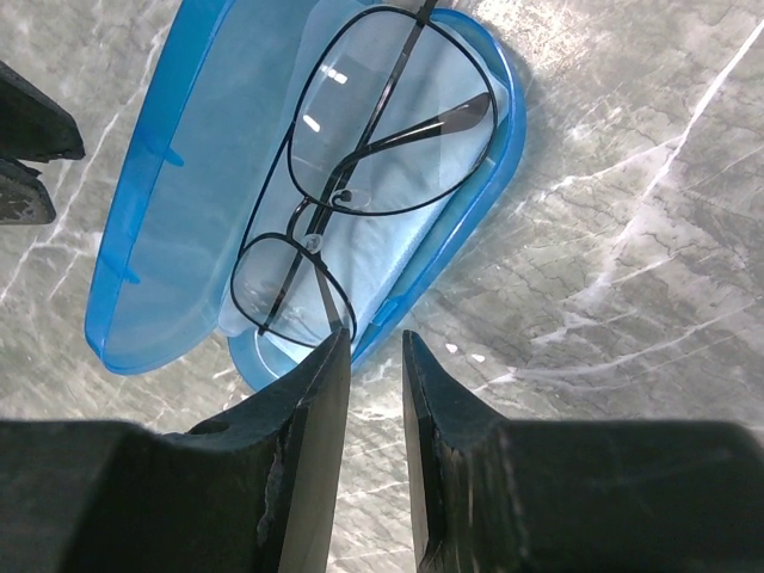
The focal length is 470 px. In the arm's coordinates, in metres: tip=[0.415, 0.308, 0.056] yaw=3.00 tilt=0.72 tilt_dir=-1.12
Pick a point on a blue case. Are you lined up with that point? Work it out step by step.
Blue case: at (173, 232)
Spot straight below the gripper: (416, 309)
Error right in the picture ≈ -0.050 m
Error up in the picture ≈ 0.036 m
Picture right, in the arm's axes = (cos(yaw), sin(yaw)) = (cos(3.00), sin(3.00)) = (-0.990, 0.141)
Picture up, in the arm's axes = (-sin(yaw), cos(yaw)) = (-0.141, -0.990)
Move = error right * picture right + error up * picture up = -0.050 * (-0.990, 0.141) + 0.036 * (-0.141, -0.990) = (0.044, -0.043) m
Goal = tip + move = (0.415, 0.308) + (0.044, -0.043) = (0.459, 0.265) m
Length of the move = sqrt(0.044^2 + (-0.043)^2) = 0.062 m
Lined up (within 0.02 m)? 0.062 >= 0.02, so no
